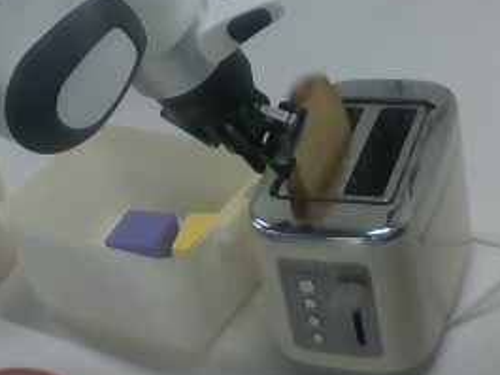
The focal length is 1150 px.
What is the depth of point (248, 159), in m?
0.968
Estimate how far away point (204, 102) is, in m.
0.843
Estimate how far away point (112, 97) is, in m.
0.736
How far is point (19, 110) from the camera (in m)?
0.708
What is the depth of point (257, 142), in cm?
91.4
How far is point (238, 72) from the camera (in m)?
0.851
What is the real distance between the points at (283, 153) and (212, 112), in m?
0.090
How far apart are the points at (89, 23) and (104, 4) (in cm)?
1.7
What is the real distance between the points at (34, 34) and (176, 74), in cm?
13.3
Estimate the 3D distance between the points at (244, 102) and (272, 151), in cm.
8.1
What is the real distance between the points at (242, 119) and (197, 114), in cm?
5.0
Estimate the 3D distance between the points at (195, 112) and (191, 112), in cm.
0.3
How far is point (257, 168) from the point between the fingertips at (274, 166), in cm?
1.5
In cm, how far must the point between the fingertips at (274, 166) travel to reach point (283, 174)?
2.1
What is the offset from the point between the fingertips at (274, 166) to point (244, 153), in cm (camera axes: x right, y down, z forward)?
-2.7, -1.1, -2.2
